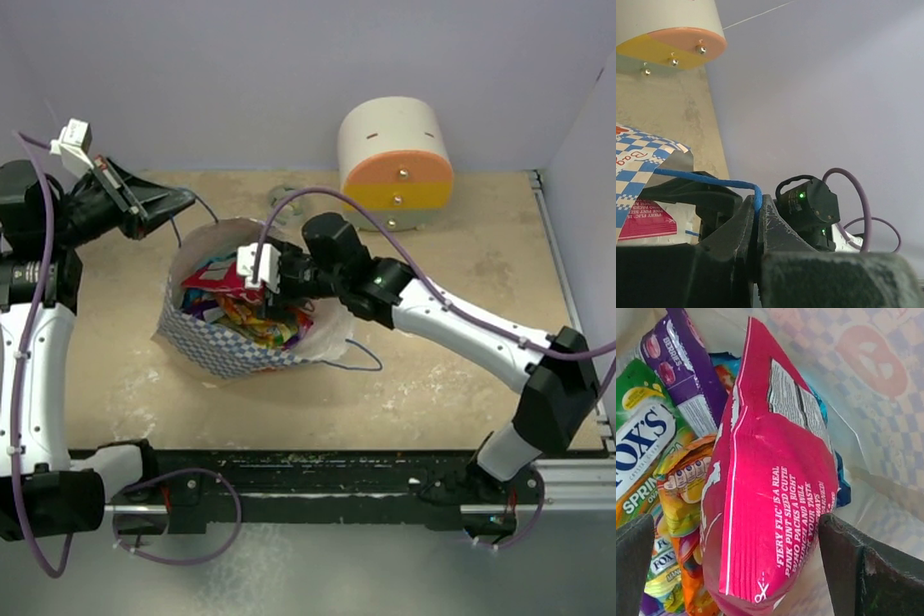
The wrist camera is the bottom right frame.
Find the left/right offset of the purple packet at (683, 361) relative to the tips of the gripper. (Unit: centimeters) For the purple packet at (683, 361): 3.7 centimeters left.
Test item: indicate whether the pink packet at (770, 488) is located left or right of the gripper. Right, as far as I can tell.
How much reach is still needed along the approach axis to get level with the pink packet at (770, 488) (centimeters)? I'd say 0.6 centimeters.
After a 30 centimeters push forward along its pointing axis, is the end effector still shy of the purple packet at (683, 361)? nope
